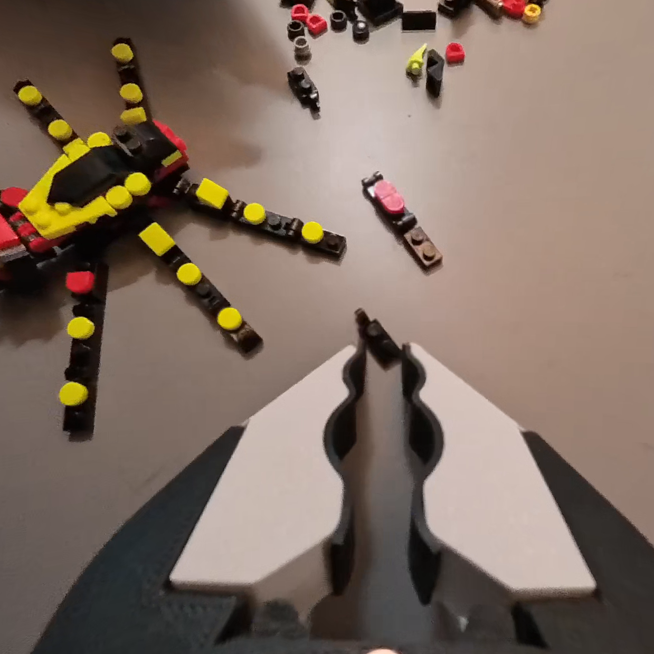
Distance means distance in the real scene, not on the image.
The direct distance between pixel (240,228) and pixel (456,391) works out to 11.8 cm.
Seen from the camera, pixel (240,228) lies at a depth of 18.4 cm.
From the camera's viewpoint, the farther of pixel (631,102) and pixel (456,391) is pixel (631,102).
